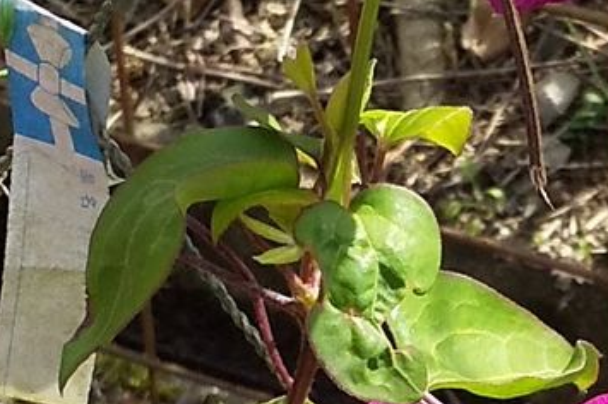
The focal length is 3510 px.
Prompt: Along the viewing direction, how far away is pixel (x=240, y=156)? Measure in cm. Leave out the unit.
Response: 61.2

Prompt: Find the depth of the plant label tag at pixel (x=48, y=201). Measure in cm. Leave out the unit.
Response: 66.7

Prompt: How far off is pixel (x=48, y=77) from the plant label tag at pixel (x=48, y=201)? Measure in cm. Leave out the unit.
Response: 2.9

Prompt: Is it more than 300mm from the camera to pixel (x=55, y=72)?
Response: yes

